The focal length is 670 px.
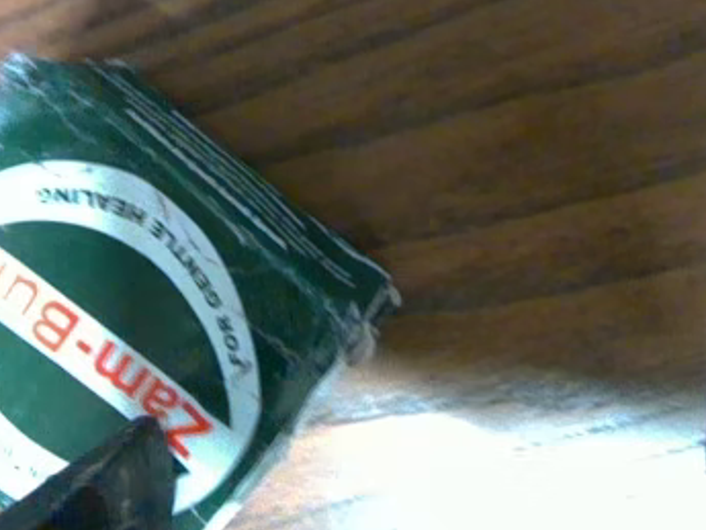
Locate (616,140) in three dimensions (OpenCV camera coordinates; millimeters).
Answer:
(42, -20, 101)

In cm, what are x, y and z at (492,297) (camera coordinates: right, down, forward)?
(2.4, 0.5, 11.1)

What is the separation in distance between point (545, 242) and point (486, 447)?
0.123ft

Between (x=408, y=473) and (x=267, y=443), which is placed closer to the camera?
(x=267, y=443)

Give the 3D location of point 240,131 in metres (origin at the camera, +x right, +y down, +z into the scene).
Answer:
(-0.019, -0.023, 0.115)

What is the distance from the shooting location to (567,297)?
0.108m

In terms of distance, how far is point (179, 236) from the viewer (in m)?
0.095

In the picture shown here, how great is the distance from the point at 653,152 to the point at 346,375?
6.4 centimetres

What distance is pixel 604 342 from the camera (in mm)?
108

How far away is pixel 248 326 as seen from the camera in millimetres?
95

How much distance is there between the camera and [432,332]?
0.115 meters

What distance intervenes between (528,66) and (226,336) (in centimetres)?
6.2

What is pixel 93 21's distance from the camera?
11.9cm

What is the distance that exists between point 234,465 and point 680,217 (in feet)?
0.254

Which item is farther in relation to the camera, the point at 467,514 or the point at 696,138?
the point at 467,514

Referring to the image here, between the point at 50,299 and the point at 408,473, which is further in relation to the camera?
the point at 408,473

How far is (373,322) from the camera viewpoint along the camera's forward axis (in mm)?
114

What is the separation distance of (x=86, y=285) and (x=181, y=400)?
0.021m

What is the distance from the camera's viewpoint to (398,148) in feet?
0.360

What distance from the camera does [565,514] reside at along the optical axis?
115mm

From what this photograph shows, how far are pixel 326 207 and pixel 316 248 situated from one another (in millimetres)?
12
